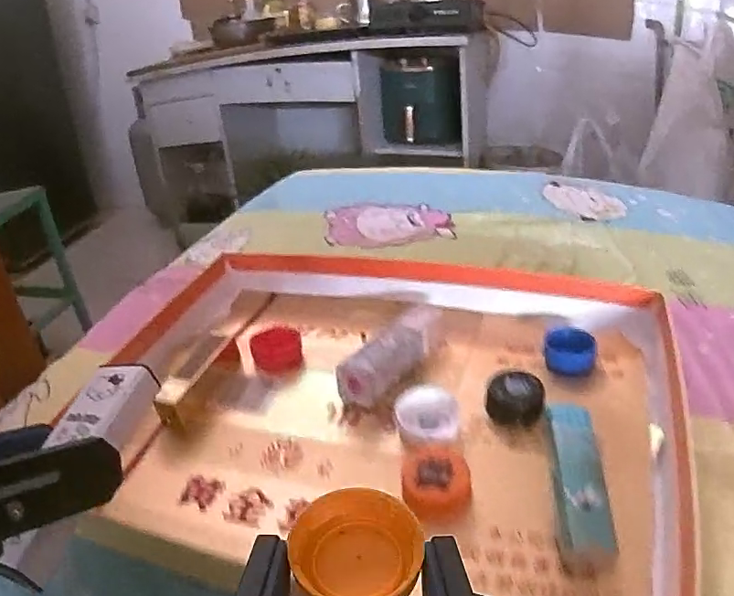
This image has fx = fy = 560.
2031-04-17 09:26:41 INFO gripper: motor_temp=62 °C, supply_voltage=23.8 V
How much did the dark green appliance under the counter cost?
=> I can't tell its price from the photo.
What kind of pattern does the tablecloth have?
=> Colorful blocks with cartoon animals.
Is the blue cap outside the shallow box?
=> No, the blue cap is inside the box.
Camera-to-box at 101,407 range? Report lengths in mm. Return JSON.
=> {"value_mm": 157}
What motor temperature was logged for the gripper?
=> The logged motor temperature was 62 °C.
